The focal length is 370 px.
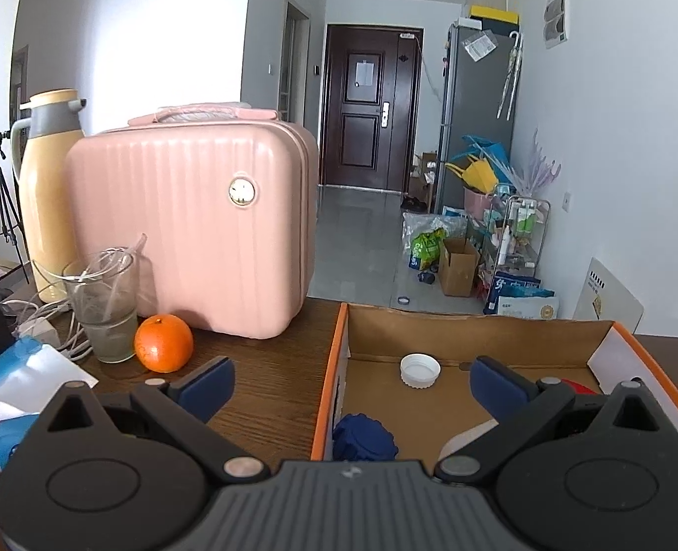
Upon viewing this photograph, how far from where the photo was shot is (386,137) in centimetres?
429.3

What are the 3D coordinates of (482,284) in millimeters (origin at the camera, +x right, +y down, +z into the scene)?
(813, 54, 1999)

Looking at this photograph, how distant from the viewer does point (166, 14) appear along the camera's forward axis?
6.859 feet

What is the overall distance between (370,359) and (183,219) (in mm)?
245

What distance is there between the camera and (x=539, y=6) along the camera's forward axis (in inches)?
66.84

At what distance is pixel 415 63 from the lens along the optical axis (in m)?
3.845

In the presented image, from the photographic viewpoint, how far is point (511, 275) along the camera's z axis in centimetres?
180.5

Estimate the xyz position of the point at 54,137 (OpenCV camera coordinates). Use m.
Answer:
(-0.395, -0.187, 0.373)

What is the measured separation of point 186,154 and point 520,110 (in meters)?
2.684

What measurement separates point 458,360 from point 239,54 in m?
2.553

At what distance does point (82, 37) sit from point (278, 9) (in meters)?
1.861

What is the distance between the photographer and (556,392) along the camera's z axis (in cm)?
8.4

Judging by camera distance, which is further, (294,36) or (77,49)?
(294,36)

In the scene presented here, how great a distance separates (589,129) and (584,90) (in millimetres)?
216

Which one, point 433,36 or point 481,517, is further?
point 433,36

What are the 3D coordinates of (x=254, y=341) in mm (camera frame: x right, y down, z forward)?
(-97, 76, 416)

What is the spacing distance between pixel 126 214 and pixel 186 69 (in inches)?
100.74

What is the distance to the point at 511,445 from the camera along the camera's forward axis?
64 mm

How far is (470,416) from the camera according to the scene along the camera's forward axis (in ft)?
1.054

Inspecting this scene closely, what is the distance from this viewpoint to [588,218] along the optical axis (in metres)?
1.285

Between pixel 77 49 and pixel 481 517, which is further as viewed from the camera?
pixel 77 49

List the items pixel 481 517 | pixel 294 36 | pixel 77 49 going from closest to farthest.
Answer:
pixel 481 517, pixel 77 49, pixel 294 36

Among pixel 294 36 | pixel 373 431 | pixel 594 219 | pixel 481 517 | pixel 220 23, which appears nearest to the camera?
pixel 481 517
